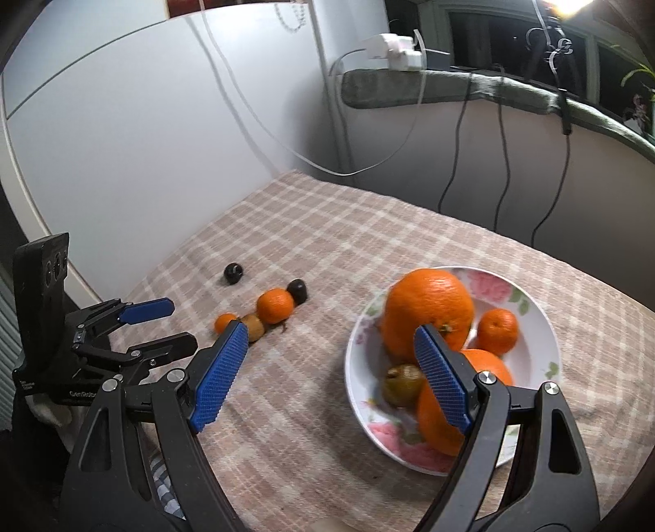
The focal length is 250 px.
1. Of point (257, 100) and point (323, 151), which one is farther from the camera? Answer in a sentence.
Point (323, 151) is more distant.
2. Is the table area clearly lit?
Yes, the table is lit well enough to see everything on it clearly.
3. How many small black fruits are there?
Two
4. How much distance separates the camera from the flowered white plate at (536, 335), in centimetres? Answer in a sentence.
It's 15.1 cm away.
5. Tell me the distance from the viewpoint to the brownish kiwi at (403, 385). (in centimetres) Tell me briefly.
14.4 cm, roughly.
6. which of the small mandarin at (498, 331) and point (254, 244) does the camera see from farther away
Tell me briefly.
Point (254, 244), I'd say.
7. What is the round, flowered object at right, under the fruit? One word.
Plate
